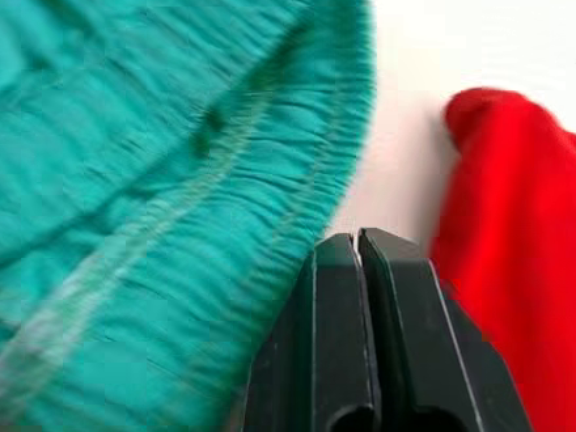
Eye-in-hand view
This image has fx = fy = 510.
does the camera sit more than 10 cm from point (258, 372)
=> no
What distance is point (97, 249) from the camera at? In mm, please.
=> around 85 mm
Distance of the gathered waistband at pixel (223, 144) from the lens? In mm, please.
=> around 108 mm
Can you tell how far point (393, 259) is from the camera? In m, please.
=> around 0.073 m
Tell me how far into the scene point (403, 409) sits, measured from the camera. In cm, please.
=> around 5.4 cm
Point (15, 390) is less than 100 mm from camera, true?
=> yes
